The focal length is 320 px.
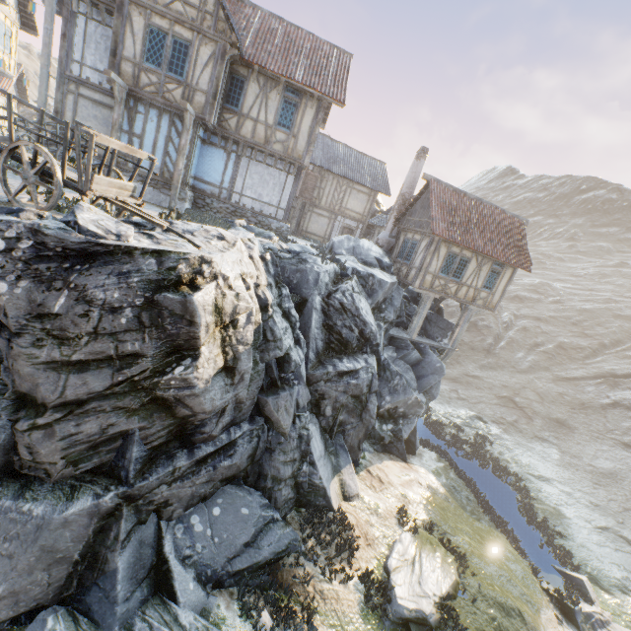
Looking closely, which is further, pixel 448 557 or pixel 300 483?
pixel 448 557

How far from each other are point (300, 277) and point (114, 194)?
6.51 metres

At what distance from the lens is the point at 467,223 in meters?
18.2

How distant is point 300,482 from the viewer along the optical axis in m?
9.99

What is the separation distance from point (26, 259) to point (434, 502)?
55.4 ft

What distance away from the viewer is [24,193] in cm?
707

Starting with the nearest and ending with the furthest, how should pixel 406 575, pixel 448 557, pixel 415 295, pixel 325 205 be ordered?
1. pixel 406 575
2. pixel 448 557
3. pixel 415 295
4. pixel 325 205

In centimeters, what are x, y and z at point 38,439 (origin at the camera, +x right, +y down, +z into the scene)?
(-431, 193, 492)

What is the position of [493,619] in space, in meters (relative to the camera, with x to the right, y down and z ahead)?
(5.65, 9.66, 10.02)

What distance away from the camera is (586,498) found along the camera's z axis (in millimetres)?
20062

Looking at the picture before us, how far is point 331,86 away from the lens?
14.9m

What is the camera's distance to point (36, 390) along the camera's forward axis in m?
4.73

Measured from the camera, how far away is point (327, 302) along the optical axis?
12.2 m

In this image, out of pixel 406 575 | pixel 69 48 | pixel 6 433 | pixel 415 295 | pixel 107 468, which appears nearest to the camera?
pixel 6 433

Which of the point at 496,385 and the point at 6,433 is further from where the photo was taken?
the point at 496,385

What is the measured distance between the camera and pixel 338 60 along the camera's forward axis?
1583 cm

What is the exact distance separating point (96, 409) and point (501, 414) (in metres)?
30.7

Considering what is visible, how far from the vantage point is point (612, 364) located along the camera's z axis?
3378 cm

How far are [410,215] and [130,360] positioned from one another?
18272 mm

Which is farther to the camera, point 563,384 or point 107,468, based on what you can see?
point 563,384

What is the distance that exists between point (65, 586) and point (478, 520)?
16488 mm

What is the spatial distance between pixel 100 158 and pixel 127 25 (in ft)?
18.5

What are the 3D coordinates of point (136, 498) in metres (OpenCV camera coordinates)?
(-3.57, 3.65, 6.29)
